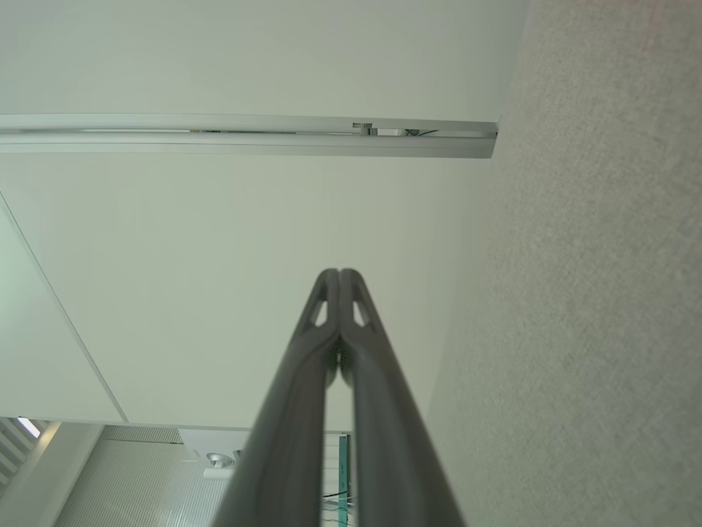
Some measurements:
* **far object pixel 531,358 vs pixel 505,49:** pixel 505,49
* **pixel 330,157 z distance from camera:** 67.0 centimetres
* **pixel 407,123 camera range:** 64.0 centimetres
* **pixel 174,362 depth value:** 102.3 centimetres
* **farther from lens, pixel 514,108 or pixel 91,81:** pixel 91,81
